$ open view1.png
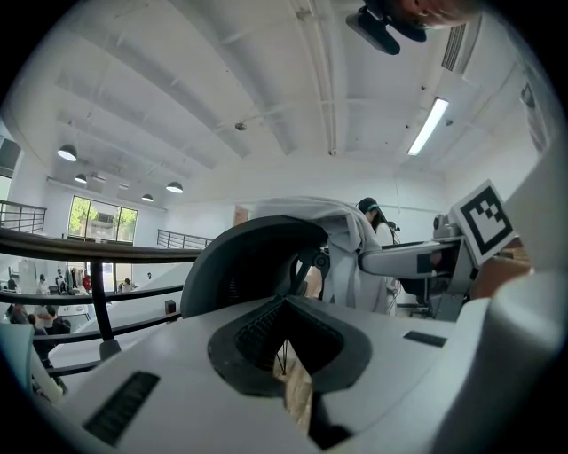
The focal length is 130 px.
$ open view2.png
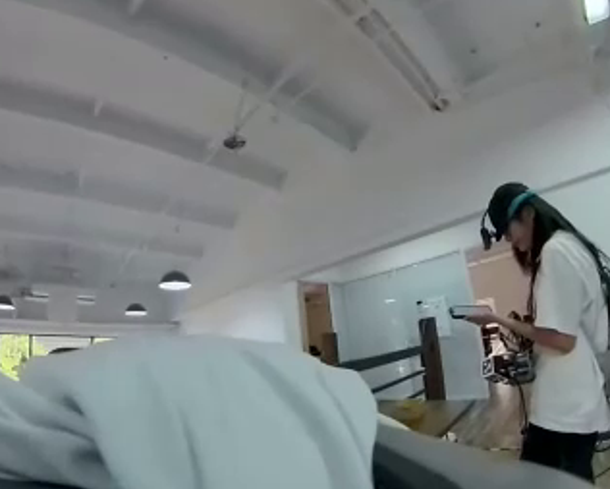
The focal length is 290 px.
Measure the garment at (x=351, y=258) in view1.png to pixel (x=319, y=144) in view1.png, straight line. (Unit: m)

3.55 m.

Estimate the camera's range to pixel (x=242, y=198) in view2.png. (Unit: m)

4.78 m.

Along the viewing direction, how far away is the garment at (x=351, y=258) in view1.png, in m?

0.16 m.

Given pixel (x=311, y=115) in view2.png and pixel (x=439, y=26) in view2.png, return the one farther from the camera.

Pixel (x=311, y=115) in view2.png.

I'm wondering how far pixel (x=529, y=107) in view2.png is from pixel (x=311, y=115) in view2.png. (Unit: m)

2.24 m.

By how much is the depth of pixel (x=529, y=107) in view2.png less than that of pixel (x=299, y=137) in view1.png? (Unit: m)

0.53 m.

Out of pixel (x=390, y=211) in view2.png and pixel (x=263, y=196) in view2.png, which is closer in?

Pixel (x=390, y=211) in view2.png.

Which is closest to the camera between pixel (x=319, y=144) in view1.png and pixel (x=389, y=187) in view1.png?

Pixel (x=389, y=187) in view1.png.

